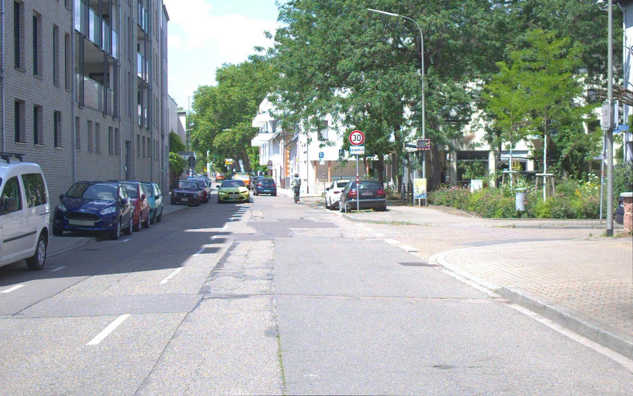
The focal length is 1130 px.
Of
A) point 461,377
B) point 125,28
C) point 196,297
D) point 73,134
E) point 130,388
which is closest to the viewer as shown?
point 130,388

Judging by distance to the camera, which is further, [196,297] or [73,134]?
[73,134]

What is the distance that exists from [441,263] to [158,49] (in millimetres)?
50330

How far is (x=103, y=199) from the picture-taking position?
95.5 ft

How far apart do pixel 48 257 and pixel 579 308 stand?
974cm

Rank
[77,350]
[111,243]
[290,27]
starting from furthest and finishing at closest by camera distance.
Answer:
[290,27] > [111,243] > [77,350]

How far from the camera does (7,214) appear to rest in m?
16.7

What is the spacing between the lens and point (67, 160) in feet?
126

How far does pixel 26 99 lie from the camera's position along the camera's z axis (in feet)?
107

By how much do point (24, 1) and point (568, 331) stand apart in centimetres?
2409

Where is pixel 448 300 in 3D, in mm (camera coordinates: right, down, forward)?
(1711, 1348, 14395)

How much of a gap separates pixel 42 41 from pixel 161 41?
3484 cm

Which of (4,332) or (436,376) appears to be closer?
(436,376)

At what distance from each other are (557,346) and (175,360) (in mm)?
3581

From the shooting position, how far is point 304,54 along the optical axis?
183 feet

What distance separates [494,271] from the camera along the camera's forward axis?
18.5m

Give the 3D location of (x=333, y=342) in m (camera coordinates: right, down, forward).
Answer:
(0.18, 1.37, 10.49)

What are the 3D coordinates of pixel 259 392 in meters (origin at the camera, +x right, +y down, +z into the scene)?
(-0.39, 1.40, 8.01)

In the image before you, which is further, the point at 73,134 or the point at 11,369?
the point at 73,134

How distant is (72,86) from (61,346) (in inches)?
1189

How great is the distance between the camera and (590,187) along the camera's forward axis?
42968 millimetres

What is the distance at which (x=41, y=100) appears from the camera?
112ft

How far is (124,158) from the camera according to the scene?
52.6 m
